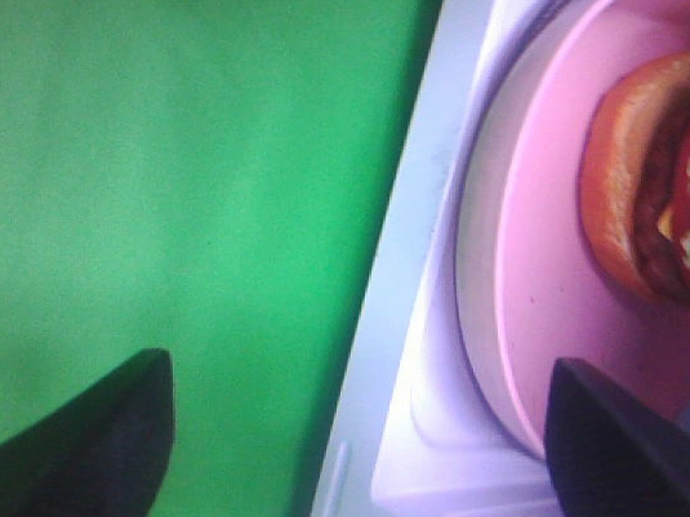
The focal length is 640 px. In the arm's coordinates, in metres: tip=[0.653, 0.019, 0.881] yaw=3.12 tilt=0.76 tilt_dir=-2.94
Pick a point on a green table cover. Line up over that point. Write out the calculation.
Green table cover: pixel (183, 116)
Spot straight below the gripper: (114, 277)
Error right in the picture ≈ 0.028 m
Error up in the picture ≈ 0.048 m
Picture right, in the arm's axes = (cos(yaw), sin(yaw)) = (cos(3.12), sin(3.12)) = (-1.000, 0.022)
Picture up, in the arm's axes = (-sin(yaw), cos(yaw)) = (-0.022, -1.000)
Move = error right × picture right + error up × picture up = 0.028 × (-1.000, 0.022) + 0.048 × (-0.022, -1.000) = (-0.029, -0.047) m
Goal = tip + move = (0.653, 0.019) + (-0.029, -0.047) = (0.624, -0.028) m
Length of the move = √((-0.029)² + (-0.047)²) = 0.055 m
Already lined up (within 0.02 m)? 0.055 ≥ 0.02, so no
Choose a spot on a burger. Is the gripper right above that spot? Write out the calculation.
Burger: pixel (680, 190)
Spot straight below the gripper: (114, 277)
Error right in the picture ≈ 0.169 m
Error up in the picture ≈ 0.023 m
Picture right, in the arm's axes = (cos(yaw), sin(yaw)) = (cos(3.12), sin(3.12)) = (-1.000, 0.022)
Picture up, in the arm's axes = (-sin(yaw), cos(yaw)) = (-0.022, -1.000)
Move = error right × picture right + error up × picture up = 0.169 × (-1.000, 0.022) + 0.023 × (-0.022, -1.000) = (-0.170, -0.019) m
Goal = tip + move = (0.653, 0.019) + (-0.170, -0.019) = (0.483, 0.000) m
Length of the move = √((-0.170)² + (-0.019)²) = 0.171 m
Lined up (within 0.02 m)? 0.171 ≥ 0.02, so no
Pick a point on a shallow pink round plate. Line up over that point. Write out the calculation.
Shallow pink round plate: pixel (537, 303)
Spot straight below the gripper: (114, 277)
Error right in the picture ≈ 0.150 m
Error up in the picture ≈ -0.028 m
Picture right, in the arm's axes = (cos(yaw), sin(yaw)) = (cos(3.12), sin(3.12)) = (-1.000, 0.022)
Picture up, in the arm's axes = (-sin(yaw), cos(yaw)) = (-0.022, -1.000)
Move = error right × picture right + error up × picture up = 0.150 × (-1.000, 0.022) + (-0.028) × (-0.022, -1.000) = (-0.149, 0.031) m
Goal = tip + move = (0.653, 0.019) + (-0.149, 0.031) = (0.504, 0.050) m
Length of the move = √((-0.149)² + 0.031²) = 0.152 m
Already lined up (within 0.02 m)? 0.152 ≥ 0.02, so no
